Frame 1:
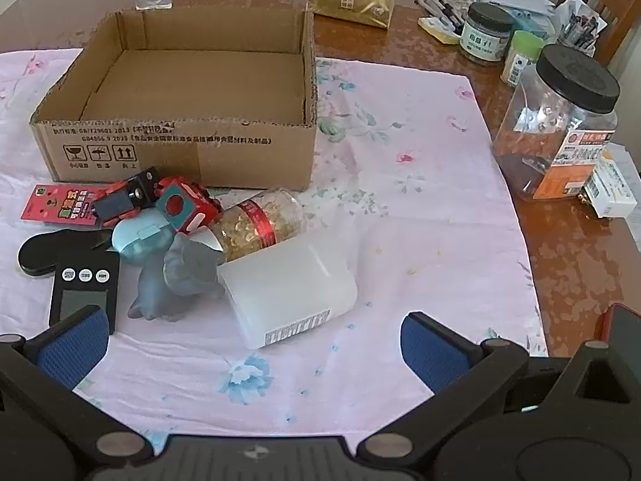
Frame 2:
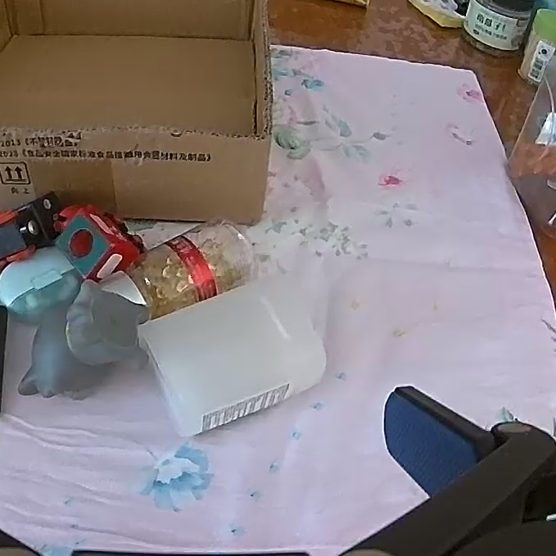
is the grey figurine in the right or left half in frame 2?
left
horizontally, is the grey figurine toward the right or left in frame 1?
left
